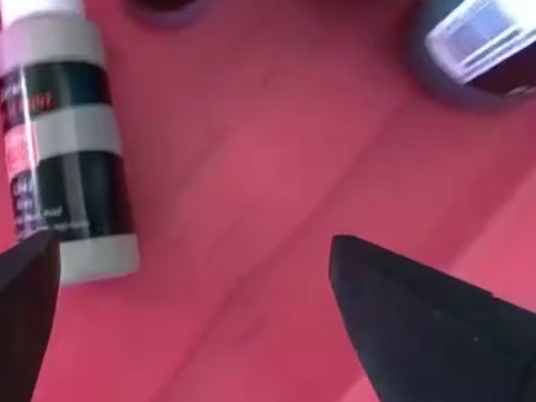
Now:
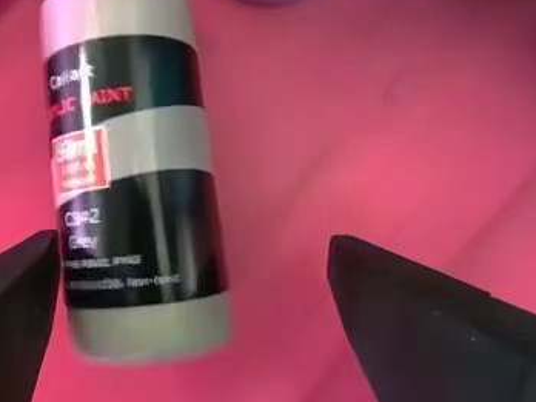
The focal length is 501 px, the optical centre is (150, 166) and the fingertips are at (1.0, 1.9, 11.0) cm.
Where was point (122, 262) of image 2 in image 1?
[49, 214]
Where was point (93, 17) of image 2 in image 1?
[28, 48]
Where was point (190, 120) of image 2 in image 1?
[97, 116]
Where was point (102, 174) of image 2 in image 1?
[35, 156]
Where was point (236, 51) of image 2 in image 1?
[143, 63]
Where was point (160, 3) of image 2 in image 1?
[77, 35]
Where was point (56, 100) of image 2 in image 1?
[5, 108]
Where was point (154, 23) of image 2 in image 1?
[72, 50]
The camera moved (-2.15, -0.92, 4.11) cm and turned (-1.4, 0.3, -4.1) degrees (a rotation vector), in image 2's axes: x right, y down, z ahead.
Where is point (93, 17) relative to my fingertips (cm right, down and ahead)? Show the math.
Match in image 1: (28, 48)
Lens distortion: small
Corrected for the turn = (28, 48) rotated by (1.4, -0.3, 4.1) degrees = (34, 26)
Disparity in x = 34 - 93 = -59 px
Pixels from centre = 34 - 150 = -116 px
Depth = (focal length · move right - pixels from centre · move ahead) / disparity = (501 · (-2.15) - (-116) · 4.11) / (-59) = (-1077.15 - (-476.76)) / (-59) = -600.39 / (-59) = 10.2 cm
Right of the camera = (x - centre x) · depth / focal length = (93 - 150) · 10.2 / 501 = -1.2 cm
Down from the camera = (y - centre y) · depth / focal length = (17 - 166) · 10.2 / 501 = -3.0 cm
From the fingertips = (right, down, depth) - fingertips = (-1.2, -3.0, 10.2) - (1.0, 1.9, 11.0) = (-2.2, -4.9, -0.8) cm
Would the fingertips close on that exact spot? no
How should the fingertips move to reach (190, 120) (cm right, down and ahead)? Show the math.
Match in image 1: (97, 116)
Lens distortion: small
Corrected for the turn = (97, 116) rotated by (1.4, -0.3, 4.1) degrees = (98, 100)
Disparity in x = 98 - 190 = -92 px
Pixels from centre = 98 - 150 = -52 px
Depth = (focal length · move right - pixels from centre · move ahead) / disparity = (501 · (-2.15) - (-52) · 4.11) / (-92) = (-1077.15 - (-213.72)) / (-92) = -863.43 / (-92) = 9.4 cm
Right of the camera = (x - centre x) · depth / focal length = (190 - 150) · 9.4 / 501 = 0.8 cm
Down from the camera = (y - centre y) · depth / focal length = (120 - 166) · 9.4 / 501 = -0.9 cm
From the fingertips = (right, down, depth) - fingertips = (0.8, -0.9, 9.4) - (1.0, 1.9, 11.0) = (-0.2, -2.8, -1.6) cm
Would the fingertips close on that exact spot? no
